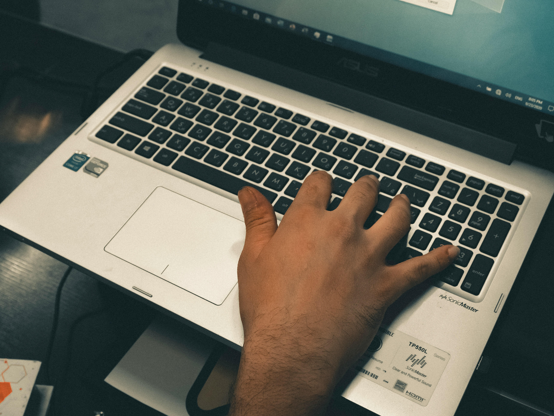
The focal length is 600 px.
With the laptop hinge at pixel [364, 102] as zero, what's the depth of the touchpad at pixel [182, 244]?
-3.0 inches, approximately.
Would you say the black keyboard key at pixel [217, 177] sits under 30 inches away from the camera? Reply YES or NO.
YES
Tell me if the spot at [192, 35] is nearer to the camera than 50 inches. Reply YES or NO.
YES
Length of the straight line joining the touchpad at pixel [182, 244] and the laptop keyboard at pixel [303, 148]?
Approximately 5.1 inches.
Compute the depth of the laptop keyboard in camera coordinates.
I'd say 19.4 inches.
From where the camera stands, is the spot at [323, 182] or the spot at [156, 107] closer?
It looks like the spot at [323, 182] is nearer.
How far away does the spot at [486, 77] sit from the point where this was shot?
That's 18.3 inches.
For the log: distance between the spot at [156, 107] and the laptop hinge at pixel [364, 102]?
I get 7.2 inches.
